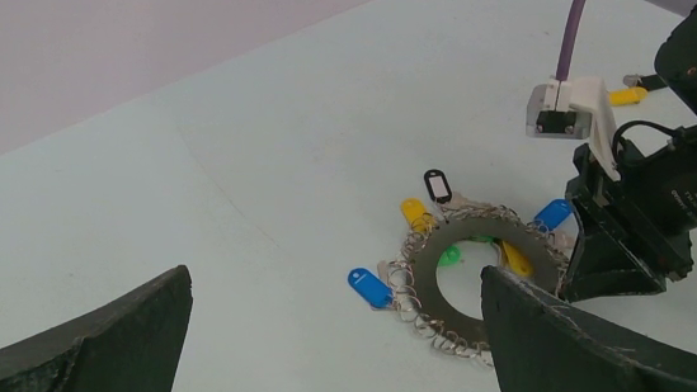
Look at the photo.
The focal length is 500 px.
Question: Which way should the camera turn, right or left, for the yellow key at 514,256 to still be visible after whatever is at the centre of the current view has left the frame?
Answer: right

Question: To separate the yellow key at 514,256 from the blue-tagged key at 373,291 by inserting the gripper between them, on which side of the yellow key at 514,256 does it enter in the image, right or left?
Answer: left

